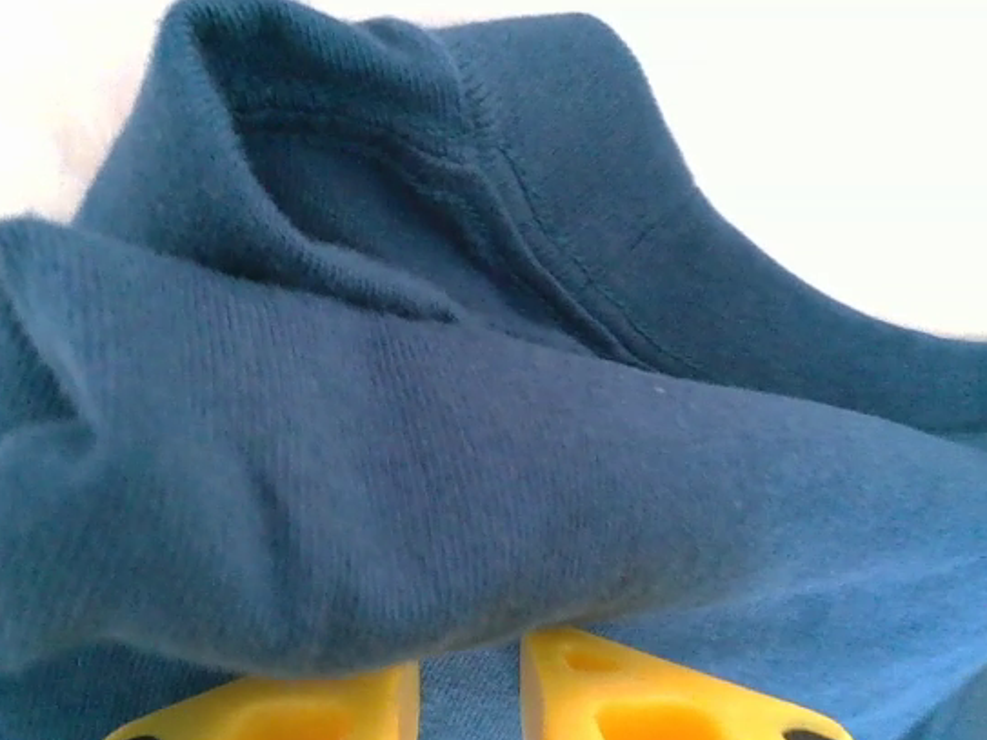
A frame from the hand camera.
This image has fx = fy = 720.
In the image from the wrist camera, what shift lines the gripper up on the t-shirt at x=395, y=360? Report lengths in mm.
You'd go 8mm to the left and 43mm up.
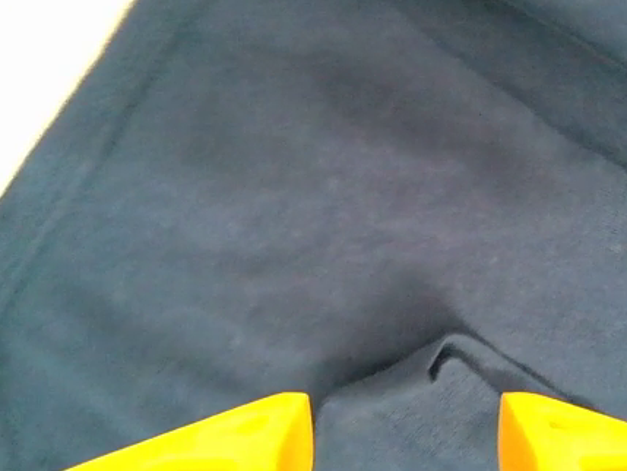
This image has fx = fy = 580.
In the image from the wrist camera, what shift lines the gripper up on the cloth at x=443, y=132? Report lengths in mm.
You'd go 9mm to the right and 29mm up.
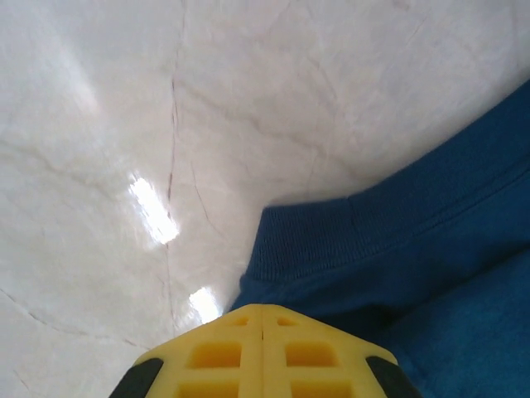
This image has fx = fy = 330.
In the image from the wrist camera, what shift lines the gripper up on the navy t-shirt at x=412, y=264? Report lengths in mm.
You'd go 51mm to the right and 5mm up.
